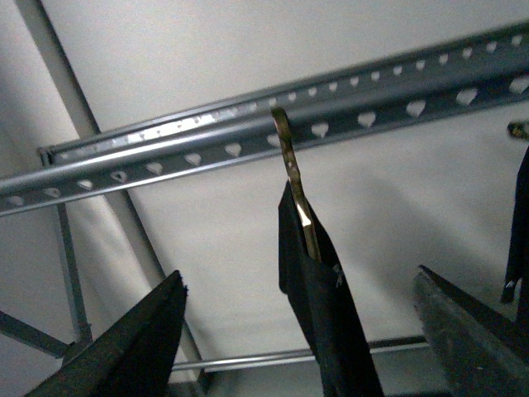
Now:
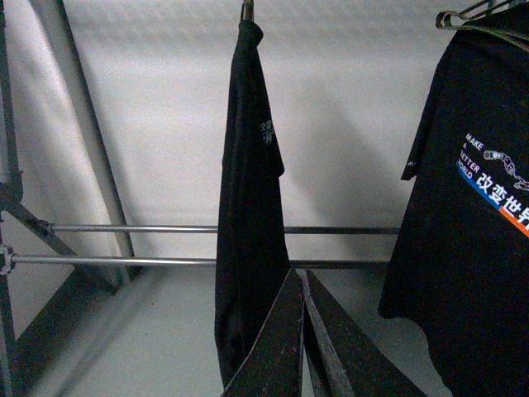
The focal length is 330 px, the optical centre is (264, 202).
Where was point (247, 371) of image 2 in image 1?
on the gripper
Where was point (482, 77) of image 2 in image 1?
out of view
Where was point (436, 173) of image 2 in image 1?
out of view
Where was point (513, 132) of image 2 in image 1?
out of view
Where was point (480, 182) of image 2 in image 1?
out of view
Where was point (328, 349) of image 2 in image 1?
on the gripper
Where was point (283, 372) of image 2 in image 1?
on the gripper
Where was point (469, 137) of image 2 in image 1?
out of view
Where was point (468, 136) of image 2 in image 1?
out of view
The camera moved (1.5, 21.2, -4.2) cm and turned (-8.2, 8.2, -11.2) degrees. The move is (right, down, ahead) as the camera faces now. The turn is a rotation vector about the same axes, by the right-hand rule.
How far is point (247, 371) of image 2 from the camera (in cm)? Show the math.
In image 1: it moves with the camera, so can't triangulate
Estimated depth ≈ 6.1 cm
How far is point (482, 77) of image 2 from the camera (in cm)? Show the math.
In image 1: out of view, so can't triangulate
Estimated depth ≈ 56.7 cm
